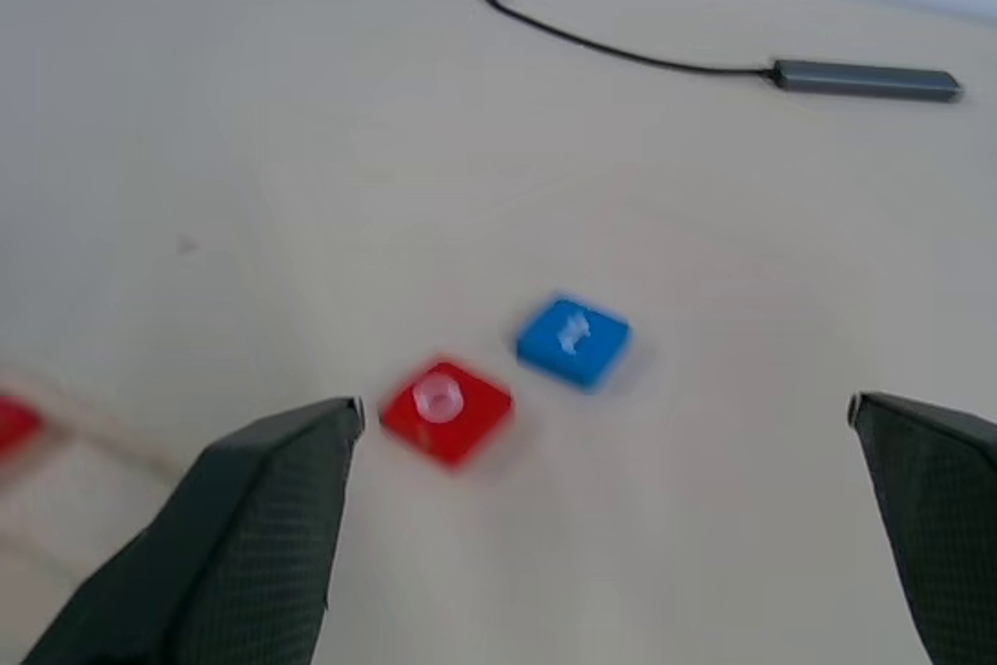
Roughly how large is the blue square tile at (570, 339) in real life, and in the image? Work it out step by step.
Actual size ≈ 3.4 cm
Endpoints: (531, 322), (614, 359)
Size in pixels = √((614 - 531)² + (359 - 322)²) = 91 px
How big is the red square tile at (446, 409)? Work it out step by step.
Actual size ≈ 3.2 cm
Endpoints: (421, 451), (469, 372)
Size in pixels = √((469 - 421)² + (451 - 372)²) = 92 px
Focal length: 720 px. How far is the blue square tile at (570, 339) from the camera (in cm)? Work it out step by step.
Distance = focal length × actual size / size in pixels = 720 × 3.4 / 91 = 26.9 cm
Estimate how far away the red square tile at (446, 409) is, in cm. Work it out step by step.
Distance = focal length × actual size / size in pixels = 720 × 3.2 / 92 = 25.0 cm
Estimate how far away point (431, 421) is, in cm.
23.7
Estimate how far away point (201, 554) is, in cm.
6.1
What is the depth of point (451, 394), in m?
0.243
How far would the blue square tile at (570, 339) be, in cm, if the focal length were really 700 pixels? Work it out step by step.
Distance = focal length × actual size / size in pixels = 700 × 3.4 / 91 = 26.2 cm
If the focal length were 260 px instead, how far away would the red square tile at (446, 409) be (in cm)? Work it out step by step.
Distance = focal length × actual size / size in pixels = 260 × 3.2 / 92 = 9.0 cm
